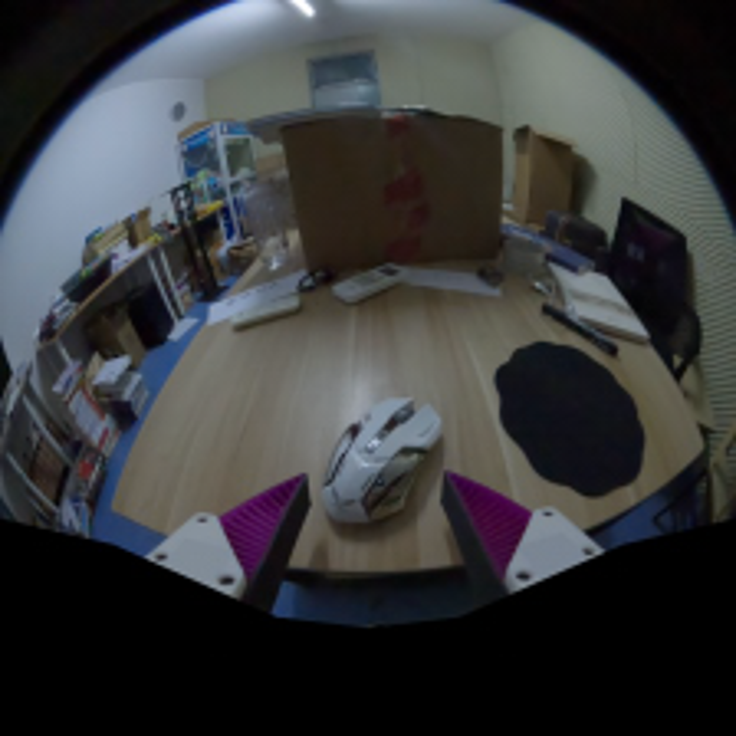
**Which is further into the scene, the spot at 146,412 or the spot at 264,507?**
spot at 146,412

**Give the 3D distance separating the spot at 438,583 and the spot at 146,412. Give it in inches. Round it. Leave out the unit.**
65

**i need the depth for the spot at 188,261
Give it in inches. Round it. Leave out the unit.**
88

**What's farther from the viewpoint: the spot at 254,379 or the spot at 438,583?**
spot at 438,583

